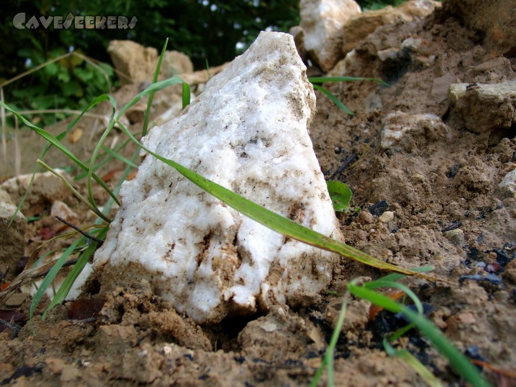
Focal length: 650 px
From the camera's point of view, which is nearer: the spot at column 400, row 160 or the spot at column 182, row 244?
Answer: The spot at column 182, row 244 is the nearer one.
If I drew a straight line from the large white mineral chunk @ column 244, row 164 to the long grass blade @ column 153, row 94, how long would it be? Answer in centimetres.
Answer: Approximately 10.8 cm.
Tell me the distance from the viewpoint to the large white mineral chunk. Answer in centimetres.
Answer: It's about 33.1 cm away.
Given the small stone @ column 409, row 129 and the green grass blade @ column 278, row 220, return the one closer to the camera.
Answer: The closer one is the green grass blade.
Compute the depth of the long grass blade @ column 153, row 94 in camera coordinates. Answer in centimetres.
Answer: Looks like 40.8 cm.
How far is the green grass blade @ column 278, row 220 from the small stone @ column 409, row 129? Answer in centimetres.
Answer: Looks like 13.3 cm.
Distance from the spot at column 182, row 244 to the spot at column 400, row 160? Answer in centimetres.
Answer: About 14.5 cm, straight-line.
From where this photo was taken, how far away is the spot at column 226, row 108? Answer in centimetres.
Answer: Somewhere near 34.8 cm.
